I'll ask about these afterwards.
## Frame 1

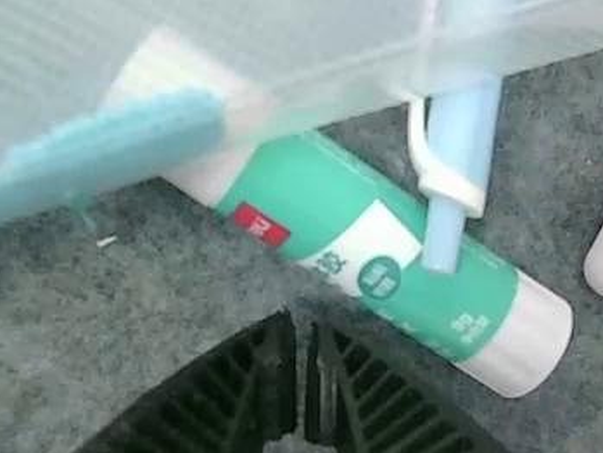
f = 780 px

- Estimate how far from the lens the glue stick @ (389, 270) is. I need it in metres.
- About 0.130 metres.
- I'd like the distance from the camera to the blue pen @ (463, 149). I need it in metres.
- About 0.129 metres.
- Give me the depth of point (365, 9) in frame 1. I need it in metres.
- About 0.138 metres.
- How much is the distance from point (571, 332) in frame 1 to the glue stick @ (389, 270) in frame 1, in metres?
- About 0.040 metres.
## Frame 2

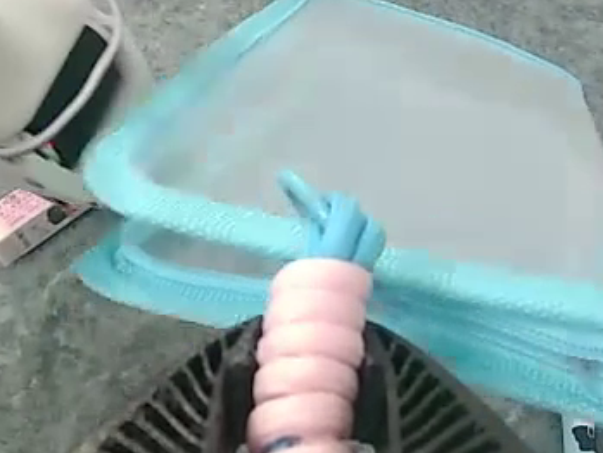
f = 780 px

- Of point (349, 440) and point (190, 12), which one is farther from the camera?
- Point (190, 12).
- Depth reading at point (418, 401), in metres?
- About 0.115 metres.
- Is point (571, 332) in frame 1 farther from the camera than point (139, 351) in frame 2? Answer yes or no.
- No.
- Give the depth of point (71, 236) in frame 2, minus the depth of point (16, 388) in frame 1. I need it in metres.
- 0.184 metres.
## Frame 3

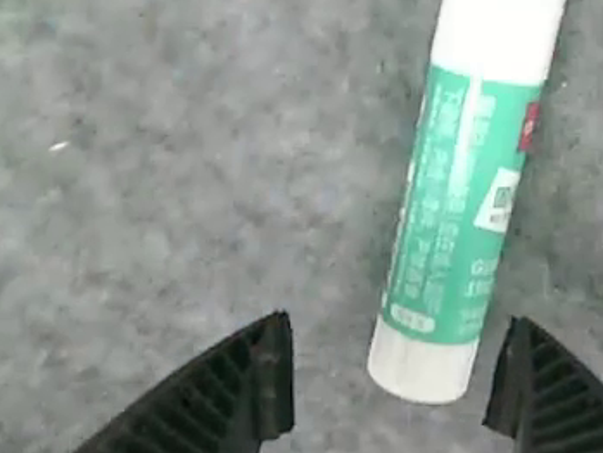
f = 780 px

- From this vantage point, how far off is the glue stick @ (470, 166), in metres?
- About 0.134 metres.
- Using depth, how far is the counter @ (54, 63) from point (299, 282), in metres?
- About 0.061 metres.
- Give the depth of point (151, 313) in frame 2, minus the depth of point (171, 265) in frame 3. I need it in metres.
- 0.140 metres.
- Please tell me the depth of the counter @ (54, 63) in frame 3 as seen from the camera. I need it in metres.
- About 0.144 metres.
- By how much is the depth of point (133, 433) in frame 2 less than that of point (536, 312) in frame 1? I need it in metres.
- 0.025 metres.
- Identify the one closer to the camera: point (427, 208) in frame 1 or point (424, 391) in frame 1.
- Point (424, 391) in frame 1.
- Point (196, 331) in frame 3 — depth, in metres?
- About 0.162 metres.
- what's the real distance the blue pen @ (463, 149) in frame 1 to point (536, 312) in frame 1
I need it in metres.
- About 0.030 metres.
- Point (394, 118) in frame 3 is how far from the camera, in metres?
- About 0.146 metres.
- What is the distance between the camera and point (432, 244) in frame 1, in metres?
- About 0.129 metres.
